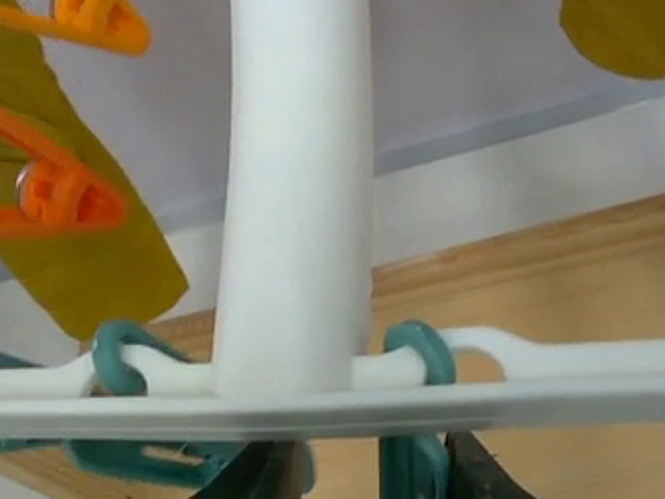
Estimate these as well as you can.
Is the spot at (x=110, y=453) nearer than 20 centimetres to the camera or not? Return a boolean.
True

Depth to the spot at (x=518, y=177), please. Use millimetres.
I'd estimate 648 millimetres.

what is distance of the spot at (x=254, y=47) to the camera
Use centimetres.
Roughly 13.5 centimetres.

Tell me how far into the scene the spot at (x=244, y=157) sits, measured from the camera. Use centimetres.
It's roughly 13.0 centimetres from the lens.

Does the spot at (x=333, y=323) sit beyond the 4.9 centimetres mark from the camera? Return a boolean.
True

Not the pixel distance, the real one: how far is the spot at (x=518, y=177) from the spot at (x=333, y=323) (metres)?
~0.555 metres

